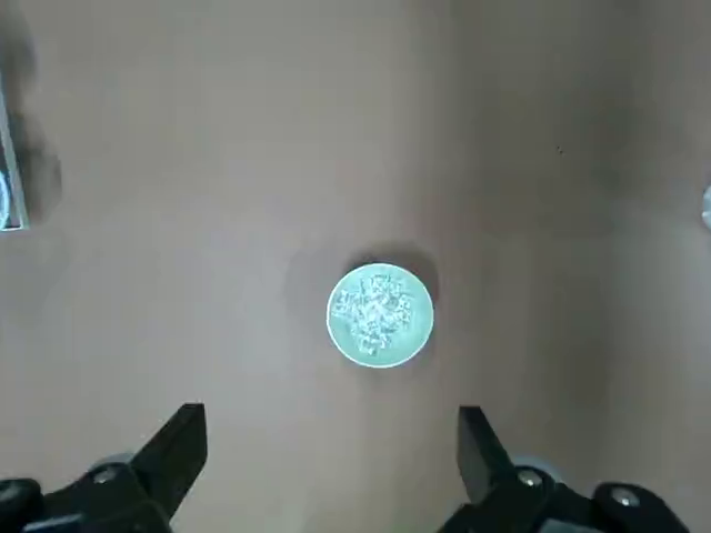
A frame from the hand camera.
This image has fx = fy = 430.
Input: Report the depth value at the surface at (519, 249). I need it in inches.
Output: The range from the camera to the surface at (519, 249) is 22.8 in.
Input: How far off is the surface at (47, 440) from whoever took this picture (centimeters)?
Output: The estimated depth of the surface at (47, 440) from the camera is 62.4 cm.
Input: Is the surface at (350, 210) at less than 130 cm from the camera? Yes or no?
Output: Yes
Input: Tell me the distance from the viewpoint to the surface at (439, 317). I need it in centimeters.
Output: Relative to the camera, the surface at (439, 317) sits at a depth of 59.3 cm.
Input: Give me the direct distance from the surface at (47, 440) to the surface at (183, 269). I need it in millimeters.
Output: The distance from the surface at (47, 440) to the surface at (183, 269) is 333 mm.
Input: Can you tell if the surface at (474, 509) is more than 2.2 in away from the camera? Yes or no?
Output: Yes
